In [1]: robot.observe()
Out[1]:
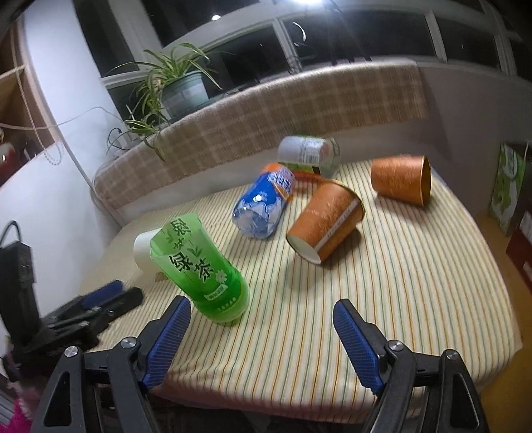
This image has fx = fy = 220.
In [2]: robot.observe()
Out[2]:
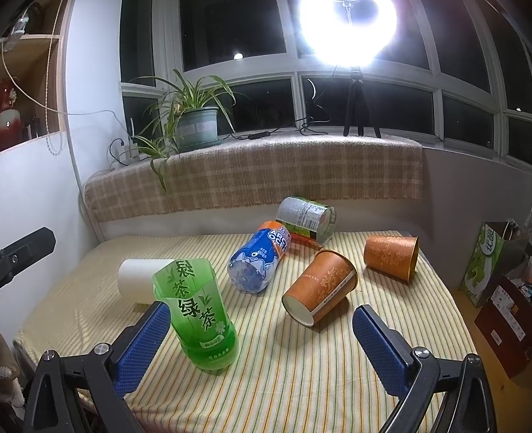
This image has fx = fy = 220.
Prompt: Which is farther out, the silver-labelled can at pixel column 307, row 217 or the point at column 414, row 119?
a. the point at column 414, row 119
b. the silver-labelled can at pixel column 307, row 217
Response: a.

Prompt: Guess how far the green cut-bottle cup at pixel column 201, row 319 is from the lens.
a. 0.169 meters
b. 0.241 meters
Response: a.

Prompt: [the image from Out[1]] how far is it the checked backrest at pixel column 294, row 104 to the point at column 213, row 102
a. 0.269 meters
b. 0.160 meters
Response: a.

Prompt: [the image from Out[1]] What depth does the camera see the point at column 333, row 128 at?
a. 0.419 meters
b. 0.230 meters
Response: a.

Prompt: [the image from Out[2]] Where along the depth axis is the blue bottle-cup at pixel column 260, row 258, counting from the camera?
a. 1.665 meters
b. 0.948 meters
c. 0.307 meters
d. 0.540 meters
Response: c.

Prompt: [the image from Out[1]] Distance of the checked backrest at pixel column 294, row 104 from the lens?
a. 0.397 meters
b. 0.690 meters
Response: a.

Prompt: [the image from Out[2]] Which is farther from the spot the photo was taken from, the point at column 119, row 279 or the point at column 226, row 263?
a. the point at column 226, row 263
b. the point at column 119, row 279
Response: a.

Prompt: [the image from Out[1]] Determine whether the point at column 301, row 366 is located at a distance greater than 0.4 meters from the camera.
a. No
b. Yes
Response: a.

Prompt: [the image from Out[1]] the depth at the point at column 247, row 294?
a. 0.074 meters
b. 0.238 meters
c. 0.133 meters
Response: b.

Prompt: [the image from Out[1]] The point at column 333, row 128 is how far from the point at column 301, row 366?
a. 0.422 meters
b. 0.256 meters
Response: a.

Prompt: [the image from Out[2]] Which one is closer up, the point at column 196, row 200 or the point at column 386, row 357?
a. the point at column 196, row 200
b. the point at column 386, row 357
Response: b.

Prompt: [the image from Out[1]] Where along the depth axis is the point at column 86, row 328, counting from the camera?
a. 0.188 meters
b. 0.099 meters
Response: b.

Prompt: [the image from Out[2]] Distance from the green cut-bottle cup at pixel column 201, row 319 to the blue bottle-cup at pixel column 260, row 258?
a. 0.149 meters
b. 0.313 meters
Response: a.

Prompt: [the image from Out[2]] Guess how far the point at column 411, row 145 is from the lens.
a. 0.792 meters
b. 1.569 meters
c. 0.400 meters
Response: c.

